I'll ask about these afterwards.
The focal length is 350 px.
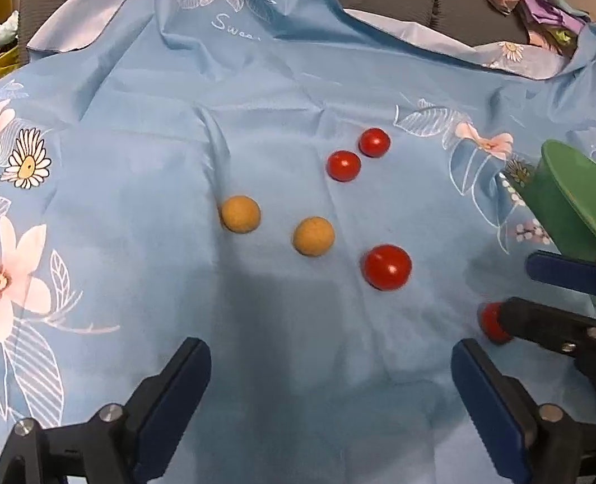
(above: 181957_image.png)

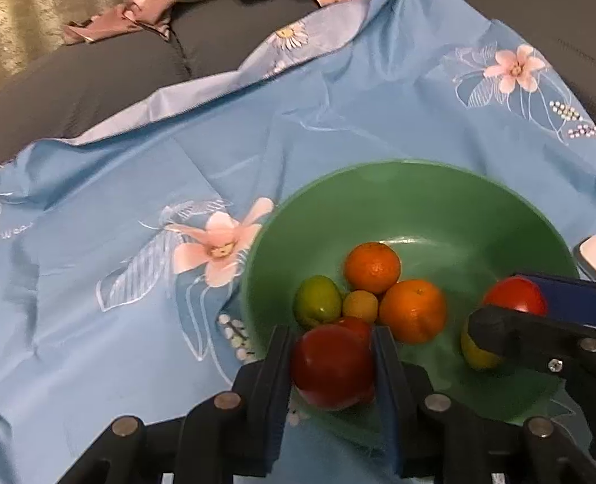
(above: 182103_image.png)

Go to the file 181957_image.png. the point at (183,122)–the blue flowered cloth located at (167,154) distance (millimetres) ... 39
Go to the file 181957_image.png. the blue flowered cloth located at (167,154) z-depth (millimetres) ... 230
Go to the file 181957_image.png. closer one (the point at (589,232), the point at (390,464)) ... point at (390,464)
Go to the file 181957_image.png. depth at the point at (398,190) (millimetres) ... 298
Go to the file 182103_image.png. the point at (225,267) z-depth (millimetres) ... 258
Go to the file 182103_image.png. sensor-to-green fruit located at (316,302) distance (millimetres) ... 232
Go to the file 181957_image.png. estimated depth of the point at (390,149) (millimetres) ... 331
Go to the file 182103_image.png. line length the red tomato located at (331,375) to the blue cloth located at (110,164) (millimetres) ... 497
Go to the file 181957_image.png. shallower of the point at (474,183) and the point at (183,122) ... point at (183,122)
